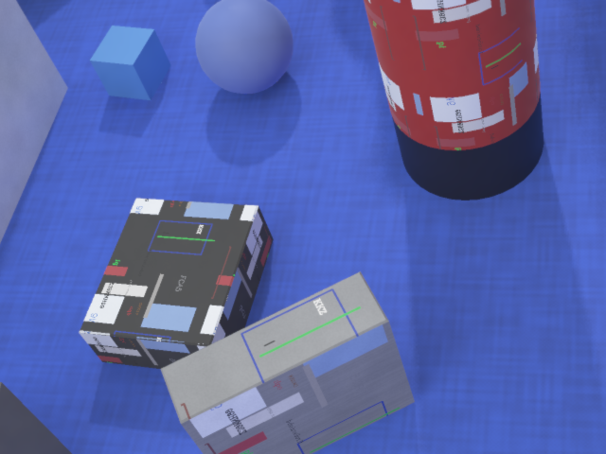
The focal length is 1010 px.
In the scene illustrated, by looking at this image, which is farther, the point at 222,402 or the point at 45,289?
the point at 45,289

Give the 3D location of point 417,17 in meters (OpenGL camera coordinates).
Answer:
(0.048, 0.088, -0.423)

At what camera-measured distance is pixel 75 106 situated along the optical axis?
633mm

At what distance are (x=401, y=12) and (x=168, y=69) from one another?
0.243 m

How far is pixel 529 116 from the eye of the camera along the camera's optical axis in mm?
488

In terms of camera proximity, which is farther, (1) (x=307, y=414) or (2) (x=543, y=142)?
(2) (x=543, y=142)

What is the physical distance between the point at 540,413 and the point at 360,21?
0.284 meters

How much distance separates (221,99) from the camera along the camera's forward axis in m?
0.605

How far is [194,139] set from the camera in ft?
1.937

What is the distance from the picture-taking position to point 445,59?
0.439 metres

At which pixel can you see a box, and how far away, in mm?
(294,376), 402 mm

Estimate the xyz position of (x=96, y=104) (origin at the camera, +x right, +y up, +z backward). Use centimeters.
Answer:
(-12.9, 7.6, -62.9)

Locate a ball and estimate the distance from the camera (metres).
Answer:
[244, 44], 0.559 metres

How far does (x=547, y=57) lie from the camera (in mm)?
564

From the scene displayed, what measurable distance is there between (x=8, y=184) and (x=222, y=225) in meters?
0.153

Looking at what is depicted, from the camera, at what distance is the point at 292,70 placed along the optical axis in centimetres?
60.6

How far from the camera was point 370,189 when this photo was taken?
53.7 cm

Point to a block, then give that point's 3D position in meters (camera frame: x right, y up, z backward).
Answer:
(131, 62), at (-0.102, 0.097, -0.598)

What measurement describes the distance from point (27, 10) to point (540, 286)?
420mm
